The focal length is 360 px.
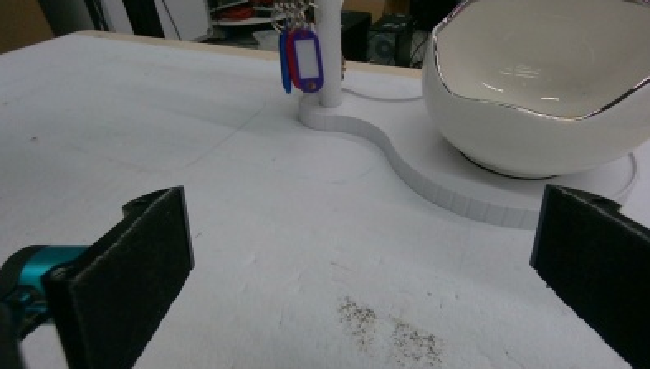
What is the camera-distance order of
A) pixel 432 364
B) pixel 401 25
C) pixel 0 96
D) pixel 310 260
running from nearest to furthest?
1. pixel 432 364
2. pixel 310 260
3. pixel 0 96
4. pixel 401 25

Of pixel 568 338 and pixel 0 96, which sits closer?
pixel 568 338

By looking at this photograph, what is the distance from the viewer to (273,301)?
178 mm

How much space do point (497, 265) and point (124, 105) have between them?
0.368 metres

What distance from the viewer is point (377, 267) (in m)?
0.192

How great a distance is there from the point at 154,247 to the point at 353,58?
5.807ft

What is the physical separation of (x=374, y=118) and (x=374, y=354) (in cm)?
18.8

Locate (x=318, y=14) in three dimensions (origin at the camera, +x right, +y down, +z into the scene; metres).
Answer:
(-0.005, -0.129, 0.272)

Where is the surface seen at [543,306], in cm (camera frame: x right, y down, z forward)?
(10.3, 5.8, 16.9)

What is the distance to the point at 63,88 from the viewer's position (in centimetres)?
41.2

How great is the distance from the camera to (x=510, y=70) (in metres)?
0.258

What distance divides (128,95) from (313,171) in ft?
0.838

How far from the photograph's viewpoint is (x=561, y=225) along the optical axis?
0.083 meters

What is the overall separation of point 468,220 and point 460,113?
6.5cm

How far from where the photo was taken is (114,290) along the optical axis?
0.063m

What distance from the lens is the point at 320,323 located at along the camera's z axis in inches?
6.60

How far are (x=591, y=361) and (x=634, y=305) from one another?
11.1cm

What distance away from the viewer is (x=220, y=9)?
277.4 centimetres

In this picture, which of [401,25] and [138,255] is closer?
[138,255]

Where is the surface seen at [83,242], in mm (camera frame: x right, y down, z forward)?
(-147, 35, 216)

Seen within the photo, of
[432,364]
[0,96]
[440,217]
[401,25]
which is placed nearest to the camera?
[432,364]

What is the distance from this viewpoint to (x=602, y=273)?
2.86 inches

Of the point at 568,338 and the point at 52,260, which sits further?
the point at 568,338
